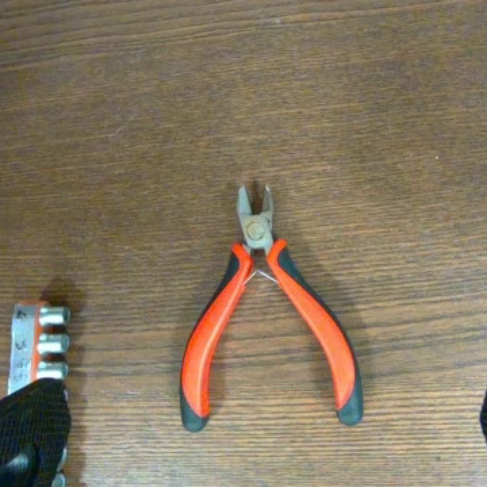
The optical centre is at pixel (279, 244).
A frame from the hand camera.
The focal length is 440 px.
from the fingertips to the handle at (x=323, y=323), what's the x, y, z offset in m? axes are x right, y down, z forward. (0.019, -0.001, 0.086)
